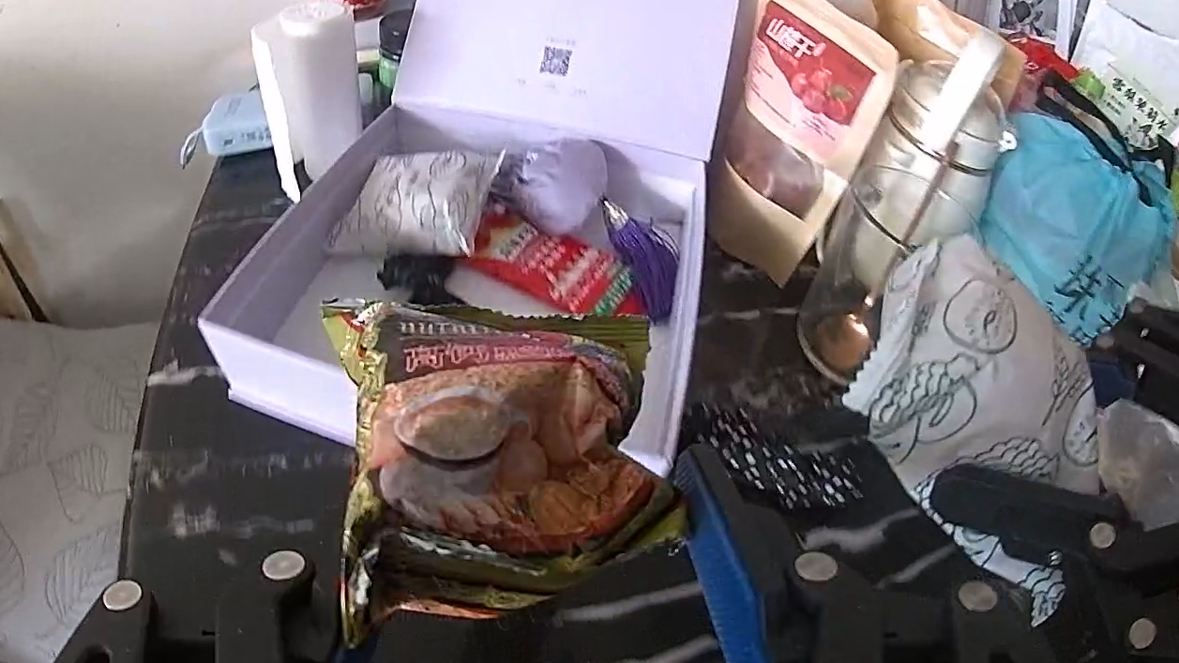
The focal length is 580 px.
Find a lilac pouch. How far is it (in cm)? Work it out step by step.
Position in the image: (559, 179)
Opposite edges: (542, 231), (577, 138)
Apparent size = sqrt((577 - 542)^2 + (231 - 138)^2) = 99 px
Real size ≈ 7.3 cm
Depth = focal length * real size / apparent size = 580 * 7.3 / 99 = 42.8 cm
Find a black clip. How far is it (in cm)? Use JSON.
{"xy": [414, 278], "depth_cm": 35.9}
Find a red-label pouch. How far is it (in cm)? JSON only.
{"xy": [803, 104], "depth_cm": 34.6}
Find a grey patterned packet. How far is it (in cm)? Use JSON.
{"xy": [409, 207], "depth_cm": 37.0}
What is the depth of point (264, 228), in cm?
42.4
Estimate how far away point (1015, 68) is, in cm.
32.5
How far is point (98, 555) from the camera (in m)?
0.487
